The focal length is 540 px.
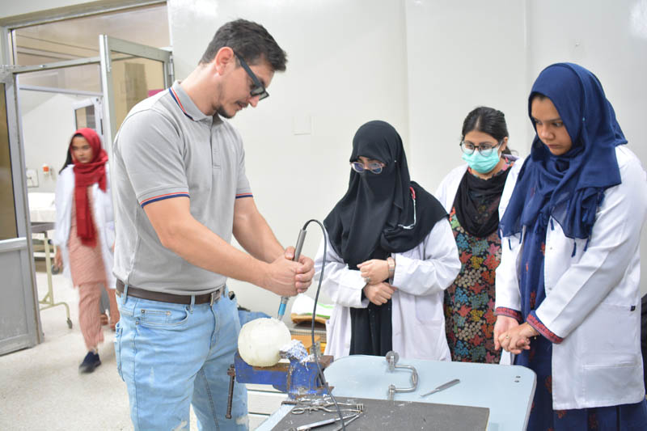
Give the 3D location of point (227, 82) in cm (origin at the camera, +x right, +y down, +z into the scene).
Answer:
(-24, -33, 135)

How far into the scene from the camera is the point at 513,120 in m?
3.01

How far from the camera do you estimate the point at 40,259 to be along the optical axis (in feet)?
22.7

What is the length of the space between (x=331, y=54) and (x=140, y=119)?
2459 mm

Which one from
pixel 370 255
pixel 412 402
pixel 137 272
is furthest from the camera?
pixel 370 255

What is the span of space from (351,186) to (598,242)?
89cm

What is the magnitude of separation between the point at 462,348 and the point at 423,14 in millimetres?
1938

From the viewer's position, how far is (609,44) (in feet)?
9.48

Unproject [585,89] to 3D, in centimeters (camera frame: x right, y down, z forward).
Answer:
(70, -34, 144)

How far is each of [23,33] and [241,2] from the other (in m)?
2.03

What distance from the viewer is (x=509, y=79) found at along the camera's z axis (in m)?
2.99

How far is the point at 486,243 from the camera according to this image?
2174mm

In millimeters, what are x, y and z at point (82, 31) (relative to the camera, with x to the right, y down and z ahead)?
(-1969, -1504, 4426)

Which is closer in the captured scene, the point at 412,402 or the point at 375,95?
the point at 412,402

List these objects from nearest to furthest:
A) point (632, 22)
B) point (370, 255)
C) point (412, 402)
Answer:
point (412, 402) → point (370, 255) → point (632, 22)

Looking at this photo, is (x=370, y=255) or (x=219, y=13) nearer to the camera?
(x=370, y=255)

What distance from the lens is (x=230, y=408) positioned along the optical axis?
52.6 inches

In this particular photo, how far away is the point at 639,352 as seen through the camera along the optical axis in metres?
1.50

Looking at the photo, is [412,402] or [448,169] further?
[448,169]

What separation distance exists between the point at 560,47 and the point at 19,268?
153 inches

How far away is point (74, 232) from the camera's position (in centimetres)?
356

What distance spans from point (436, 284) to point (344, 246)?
1.18 ft

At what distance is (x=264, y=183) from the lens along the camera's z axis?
380 cm
